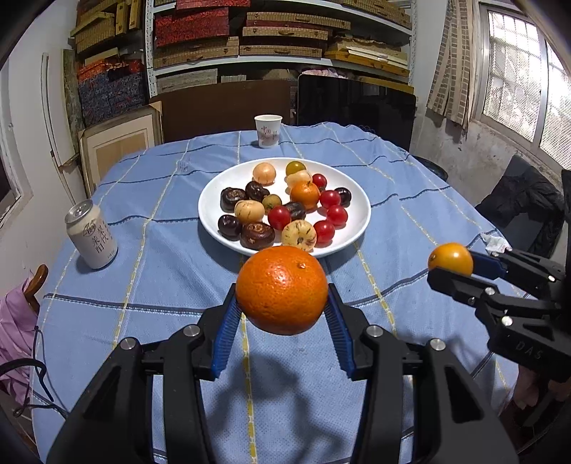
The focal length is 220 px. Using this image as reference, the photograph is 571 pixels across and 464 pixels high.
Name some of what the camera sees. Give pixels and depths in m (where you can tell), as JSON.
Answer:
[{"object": "deep-orange mandarin", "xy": [282, 289], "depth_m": 0.093}, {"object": "can", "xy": [91, 234]}]

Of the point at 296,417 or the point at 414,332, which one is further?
the point at 414,332

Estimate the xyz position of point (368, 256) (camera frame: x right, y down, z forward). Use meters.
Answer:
(0.117, 0.029, 0.284)

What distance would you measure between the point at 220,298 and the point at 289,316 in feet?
0.488

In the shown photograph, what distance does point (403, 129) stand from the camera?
143.2 centimetres

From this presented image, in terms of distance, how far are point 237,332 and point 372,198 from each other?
1.079 feet

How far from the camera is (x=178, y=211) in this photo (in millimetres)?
343

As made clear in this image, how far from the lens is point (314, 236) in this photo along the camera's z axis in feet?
0.832

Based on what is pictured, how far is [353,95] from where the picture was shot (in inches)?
46.87

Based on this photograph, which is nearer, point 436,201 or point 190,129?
point 436,201

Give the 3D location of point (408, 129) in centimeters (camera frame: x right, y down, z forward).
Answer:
(104.1, -87.2, 144.1)

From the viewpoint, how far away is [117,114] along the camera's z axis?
0.989 metres

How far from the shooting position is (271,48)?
0.980 meters

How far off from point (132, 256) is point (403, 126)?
6.182ft

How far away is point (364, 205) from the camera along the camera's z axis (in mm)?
316

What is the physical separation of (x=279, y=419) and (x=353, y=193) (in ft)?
1.088

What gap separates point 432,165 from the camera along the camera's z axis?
1329 millimetres

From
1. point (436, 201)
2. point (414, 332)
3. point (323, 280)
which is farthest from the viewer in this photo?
point (436, 201)
